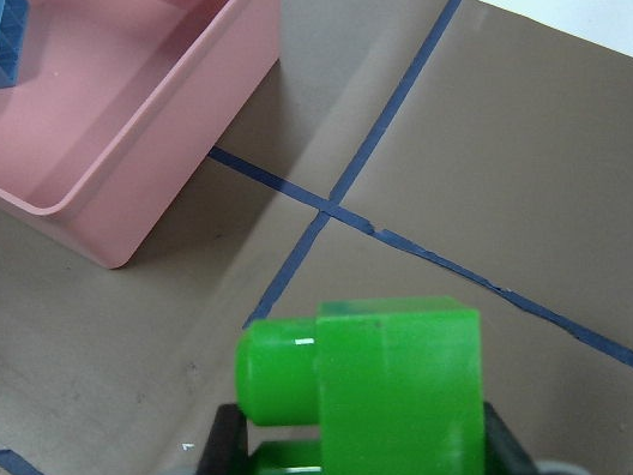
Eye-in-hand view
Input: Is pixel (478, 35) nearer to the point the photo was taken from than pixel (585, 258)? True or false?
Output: false
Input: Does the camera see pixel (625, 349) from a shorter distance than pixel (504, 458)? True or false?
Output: false
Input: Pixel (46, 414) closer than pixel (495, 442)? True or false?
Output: false
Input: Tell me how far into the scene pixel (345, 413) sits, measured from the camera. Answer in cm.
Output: about 13.3 centimetres
